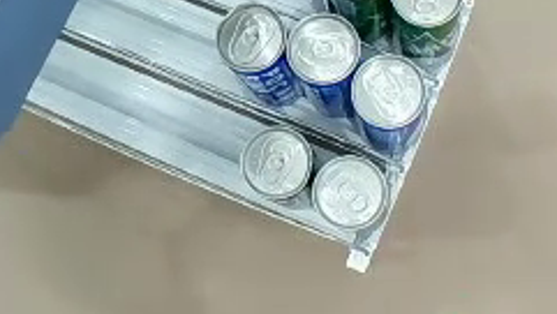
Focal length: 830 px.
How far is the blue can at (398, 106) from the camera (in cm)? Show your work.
Physical size ≈ 4.7 cm
Edge pixels: (354, 106), (424, 106)
Apparent size = 424 - 354 = 70 px
Distance from the camera = focal length * physical size / apparent size = 830 * 4.7 / 70 = 55.7 cm
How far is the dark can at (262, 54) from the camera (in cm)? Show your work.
Physical size ≈ 4.1 cm
Edge pixels: (229, 64), (285, 49)
Apparent size = sqrt((285 - 229)^2 + (64 - 49)^2) = 58 px
Distance from the camera = focal length * physical size / apparent size = 830 * 4.1 / 58 = 58.7 cm
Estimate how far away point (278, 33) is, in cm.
58.3
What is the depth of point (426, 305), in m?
0.652
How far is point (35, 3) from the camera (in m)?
0.521
